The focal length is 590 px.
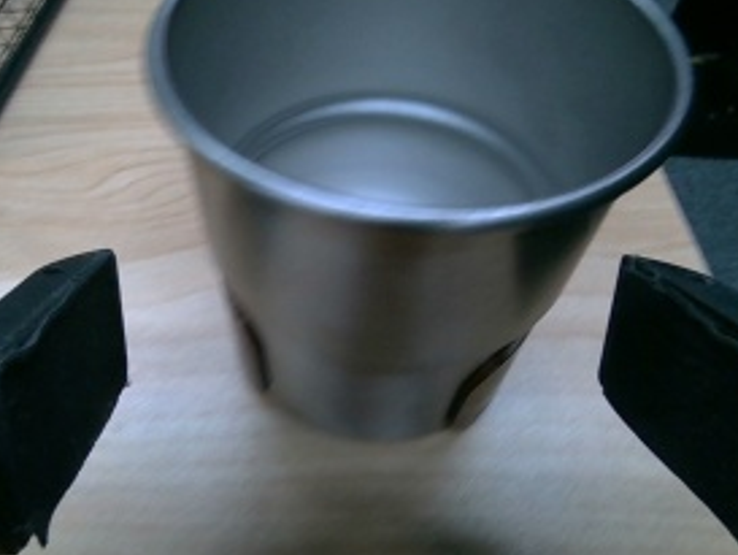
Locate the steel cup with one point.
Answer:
[417, 182]

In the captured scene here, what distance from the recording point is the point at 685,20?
116.3 centimetres

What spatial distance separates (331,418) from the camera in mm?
127

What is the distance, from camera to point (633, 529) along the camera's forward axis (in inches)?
5.17

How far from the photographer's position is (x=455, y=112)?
12.7 cm

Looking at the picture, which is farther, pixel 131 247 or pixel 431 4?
pixel 131 247

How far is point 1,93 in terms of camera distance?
7.78 inches

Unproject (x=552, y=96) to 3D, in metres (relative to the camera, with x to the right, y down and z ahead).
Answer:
(0.034, -0.034, 0.113)

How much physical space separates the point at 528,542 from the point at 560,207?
0.291 feet

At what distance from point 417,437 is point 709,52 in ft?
4.442

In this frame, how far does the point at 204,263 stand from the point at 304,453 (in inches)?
2.42

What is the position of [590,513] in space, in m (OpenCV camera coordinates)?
(0.047, 0.051, 0.132)

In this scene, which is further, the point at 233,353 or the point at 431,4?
the point at 233,353

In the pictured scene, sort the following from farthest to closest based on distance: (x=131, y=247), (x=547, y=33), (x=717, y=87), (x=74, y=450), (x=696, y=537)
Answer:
1. (x=717, y=87)
2. (x=131, y=247)
3. (x=696, y=537)
4. (x=547, y=33)
5. (x=74, y=450)

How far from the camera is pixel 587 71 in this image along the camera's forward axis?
10.5cm

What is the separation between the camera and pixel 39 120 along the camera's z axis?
194 millimetres

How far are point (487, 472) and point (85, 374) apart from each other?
0.305 ft

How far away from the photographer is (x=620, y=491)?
0.136 meters
